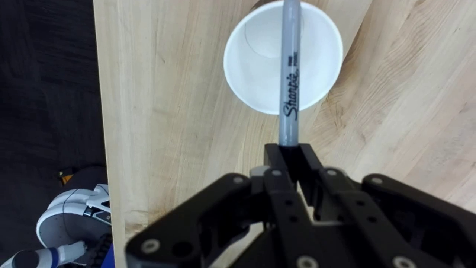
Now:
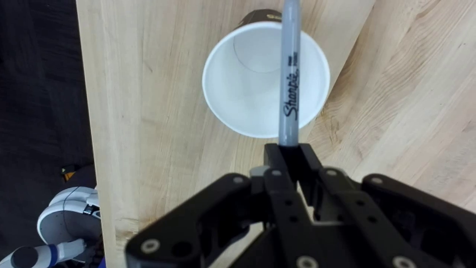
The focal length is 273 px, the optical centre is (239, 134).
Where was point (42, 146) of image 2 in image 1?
[38, 149]
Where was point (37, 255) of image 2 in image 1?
[38, 258]
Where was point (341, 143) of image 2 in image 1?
[345, 128]
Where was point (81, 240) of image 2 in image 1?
[81, 242]
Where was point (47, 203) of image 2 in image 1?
[45, 207]
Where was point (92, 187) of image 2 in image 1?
[91, 189]
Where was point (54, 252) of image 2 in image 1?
[55, 255]
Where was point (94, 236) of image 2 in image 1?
[95, 238]
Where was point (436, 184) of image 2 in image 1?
[435, 165]
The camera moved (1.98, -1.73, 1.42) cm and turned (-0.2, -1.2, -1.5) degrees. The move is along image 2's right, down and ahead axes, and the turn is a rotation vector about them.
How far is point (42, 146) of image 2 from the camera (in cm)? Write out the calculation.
In image 1: (38, 149)
Lens distortion: small
Without the rotation = (38, 149) rotated by (0.2, 1.2, 1.5) degrees = (46, 143)
Parallax in x = 46 - 42 = 4 px, too small to triangulate
Depth ≈ 167.6 cm
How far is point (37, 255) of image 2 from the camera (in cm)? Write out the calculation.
In image 1: (38, 258)
Lens distortion: small
Without the rotation = (38, 258) rotated by (0.2, 1.2, 1.5) degrees = (44, 250)
Parallax in x = 44 - 37 = 7 px, too small to triangulate
Depth ≈ 131.8 cm
